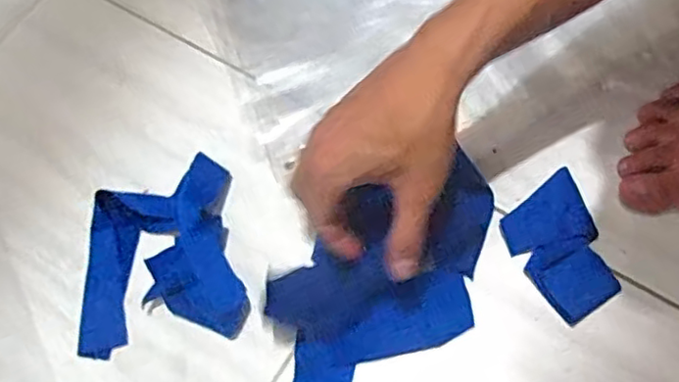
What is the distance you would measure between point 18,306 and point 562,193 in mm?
434

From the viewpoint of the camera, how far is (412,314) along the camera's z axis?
476 millimetres

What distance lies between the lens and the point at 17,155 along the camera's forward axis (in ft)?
1.879

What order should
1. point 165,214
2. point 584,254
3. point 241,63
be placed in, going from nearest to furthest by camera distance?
point 584,254
point 165,214
point 241,63

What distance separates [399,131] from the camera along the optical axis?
37.4 cm

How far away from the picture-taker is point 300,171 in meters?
0.418

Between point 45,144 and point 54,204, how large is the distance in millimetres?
56

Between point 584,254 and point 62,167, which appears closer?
point 584,254

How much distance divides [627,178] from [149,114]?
0.398 metres

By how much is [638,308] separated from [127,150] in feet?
1.399

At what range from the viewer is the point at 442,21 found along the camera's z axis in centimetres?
37.4

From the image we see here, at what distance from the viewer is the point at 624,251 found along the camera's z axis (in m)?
0.471

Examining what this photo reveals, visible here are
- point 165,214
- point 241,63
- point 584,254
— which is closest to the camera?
point 584,254

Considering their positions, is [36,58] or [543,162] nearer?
[543,162]

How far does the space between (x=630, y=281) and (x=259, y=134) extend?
0.319m

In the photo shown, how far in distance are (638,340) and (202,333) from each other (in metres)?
0.324

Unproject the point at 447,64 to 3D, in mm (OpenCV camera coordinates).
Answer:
(62, -71, 362)

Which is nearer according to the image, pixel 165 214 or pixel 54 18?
pixel 165 214

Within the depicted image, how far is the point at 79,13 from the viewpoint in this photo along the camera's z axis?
0.627 metres

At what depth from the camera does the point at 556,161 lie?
50.6cm

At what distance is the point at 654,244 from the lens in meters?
0.471

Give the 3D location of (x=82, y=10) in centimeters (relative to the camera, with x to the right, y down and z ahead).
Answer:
(-23.0, -16.3, 62.9)

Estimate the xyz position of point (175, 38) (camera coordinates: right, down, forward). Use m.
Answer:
(-0.142, -0.134, 0.601)
